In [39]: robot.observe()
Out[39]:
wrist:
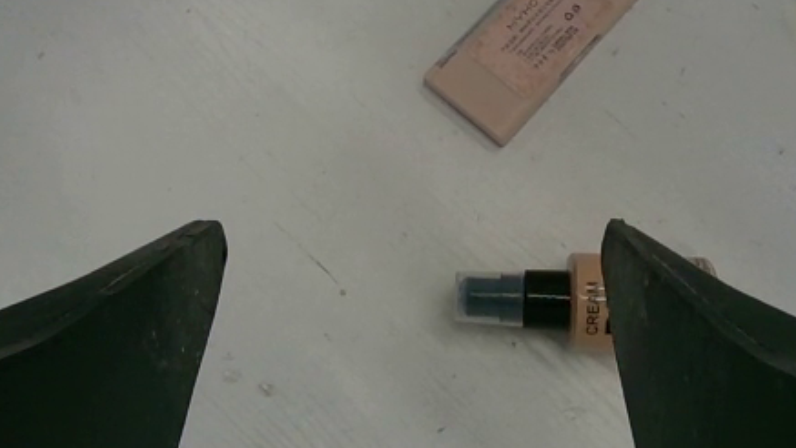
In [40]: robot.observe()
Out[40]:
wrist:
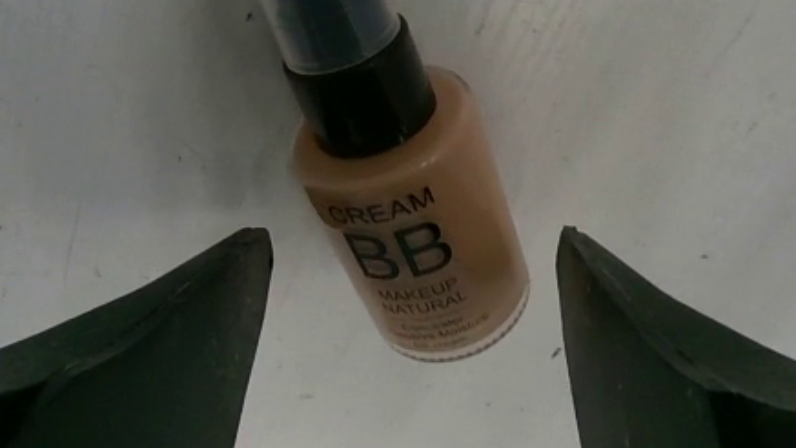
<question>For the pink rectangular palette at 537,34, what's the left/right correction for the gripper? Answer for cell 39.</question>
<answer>Just about 48 mm to the right.</answer>
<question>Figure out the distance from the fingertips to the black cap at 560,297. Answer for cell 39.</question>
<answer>The fingertips are 127 mm from the black cap at 560,297.</answer>
